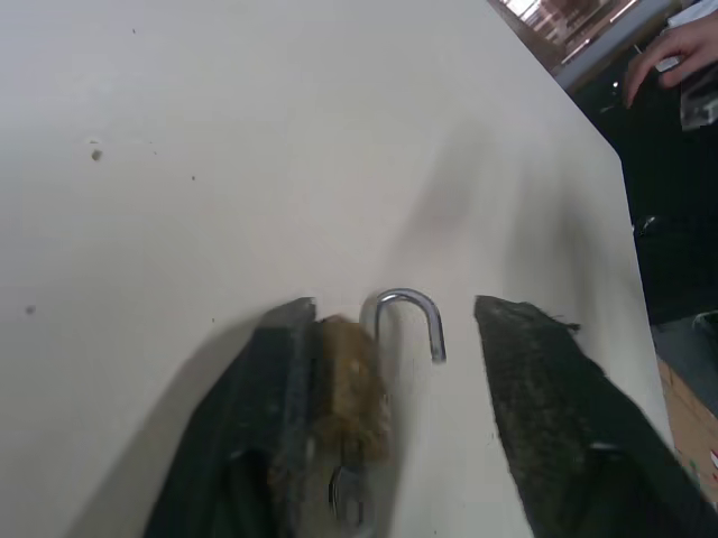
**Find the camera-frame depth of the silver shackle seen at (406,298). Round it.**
13 cm

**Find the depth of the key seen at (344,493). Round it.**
9 cm

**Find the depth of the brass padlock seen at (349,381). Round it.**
10 cm

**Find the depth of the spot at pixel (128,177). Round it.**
10 cm

